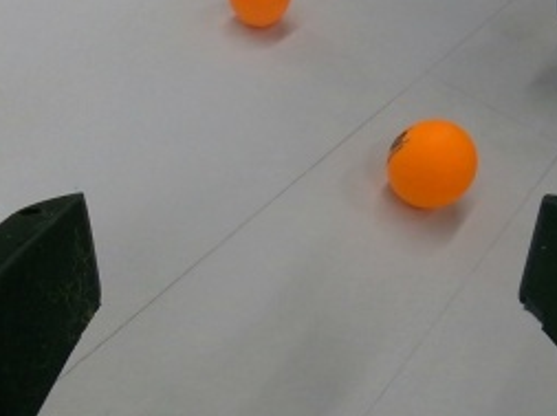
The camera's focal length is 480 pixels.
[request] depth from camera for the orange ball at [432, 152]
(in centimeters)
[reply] 20.4 cm
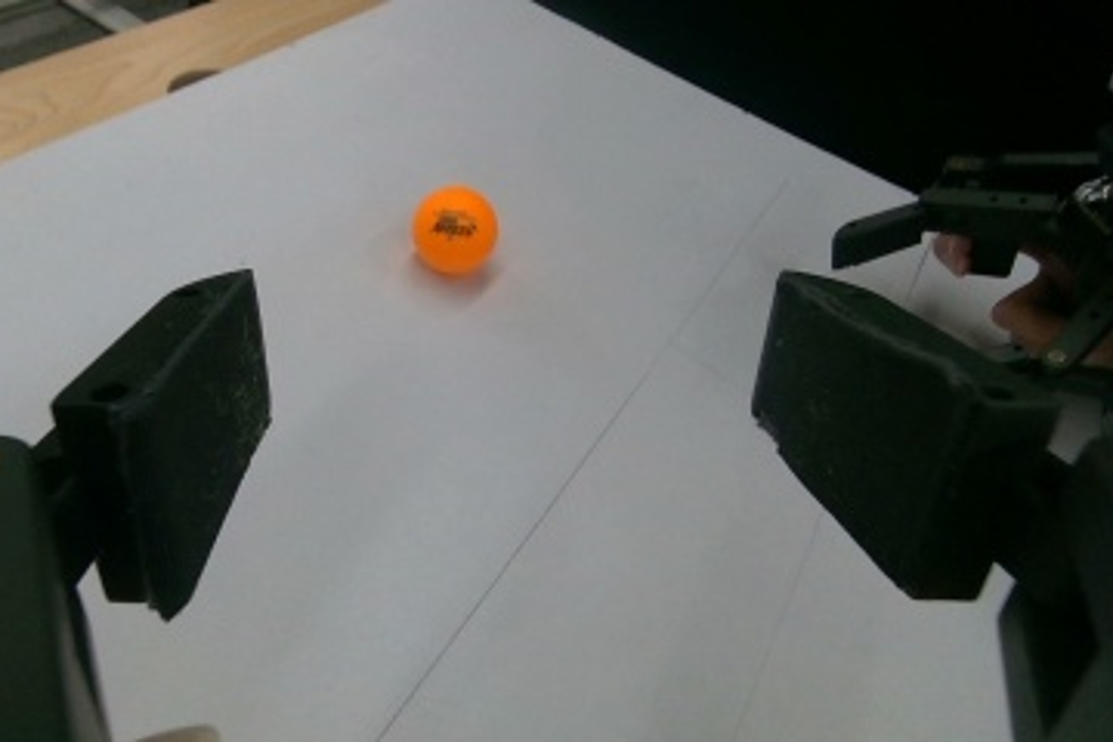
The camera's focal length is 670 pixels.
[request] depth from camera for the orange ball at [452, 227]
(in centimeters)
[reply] 29.7 cm
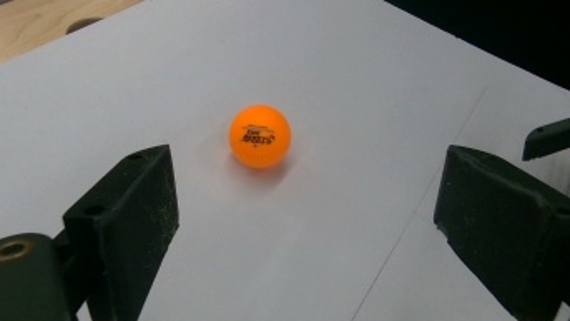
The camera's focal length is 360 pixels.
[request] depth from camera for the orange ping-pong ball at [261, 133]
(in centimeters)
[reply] 21.5 cm
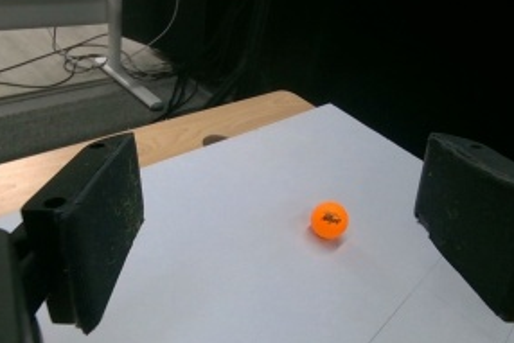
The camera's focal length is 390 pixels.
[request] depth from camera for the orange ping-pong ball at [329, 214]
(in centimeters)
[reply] 41.1 cm
